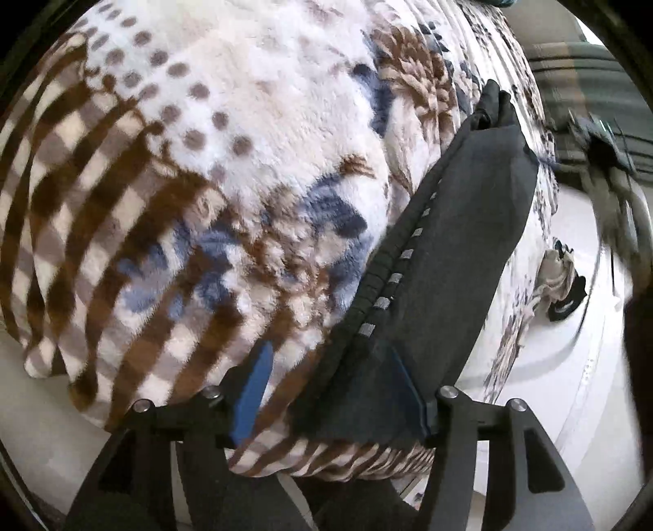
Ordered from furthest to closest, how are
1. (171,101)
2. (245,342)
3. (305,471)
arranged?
(305,471), (245,342), (171,101)

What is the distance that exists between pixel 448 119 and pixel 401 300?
236 mm

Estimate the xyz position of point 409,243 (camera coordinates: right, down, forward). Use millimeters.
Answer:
(61, -24, 184)

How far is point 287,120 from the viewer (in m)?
0.130

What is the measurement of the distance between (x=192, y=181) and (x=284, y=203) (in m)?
0.055

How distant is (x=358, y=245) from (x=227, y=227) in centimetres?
9.1

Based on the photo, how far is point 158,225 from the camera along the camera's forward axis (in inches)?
3.98

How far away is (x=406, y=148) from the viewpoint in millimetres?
194

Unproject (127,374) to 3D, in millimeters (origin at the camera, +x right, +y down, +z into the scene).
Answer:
(-113, 56, 98)

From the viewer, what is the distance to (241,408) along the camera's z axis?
0.073m

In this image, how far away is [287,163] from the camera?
0.136 m

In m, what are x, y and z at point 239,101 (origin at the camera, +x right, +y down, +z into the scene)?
(-0.051, -0.098, 0.110)

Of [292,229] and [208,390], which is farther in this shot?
[292,229]

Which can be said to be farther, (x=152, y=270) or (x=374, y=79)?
(x=374, y=79)

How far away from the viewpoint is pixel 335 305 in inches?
6.87

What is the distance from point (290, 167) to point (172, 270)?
0.289 feet

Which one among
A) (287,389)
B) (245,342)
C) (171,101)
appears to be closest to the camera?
(171,101)

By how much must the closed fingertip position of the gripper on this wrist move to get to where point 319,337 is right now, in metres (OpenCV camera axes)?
(-0.007, 0.009, 0.041)

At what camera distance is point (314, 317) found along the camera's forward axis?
16.7cm

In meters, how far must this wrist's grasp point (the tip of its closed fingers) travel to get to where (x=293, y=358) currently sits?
0.046

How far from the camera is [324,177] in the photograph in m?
0.152

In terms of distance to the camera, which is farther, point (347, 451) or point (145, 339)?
point (347, 451)

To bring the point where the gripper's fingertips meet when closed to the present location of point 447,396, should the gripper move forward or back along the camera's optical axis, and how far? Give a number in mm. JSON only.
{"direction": "back", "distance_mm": 57}

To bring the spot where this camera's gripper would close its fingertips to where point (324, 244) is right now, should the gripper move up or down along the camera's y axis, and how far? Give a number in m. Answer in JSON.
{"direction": "up", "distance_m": 0.055}

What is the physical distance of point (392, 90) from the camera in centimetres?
17.5

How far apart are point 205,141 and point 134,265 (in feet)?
0.239

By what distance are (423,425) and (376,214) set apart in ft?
0.485
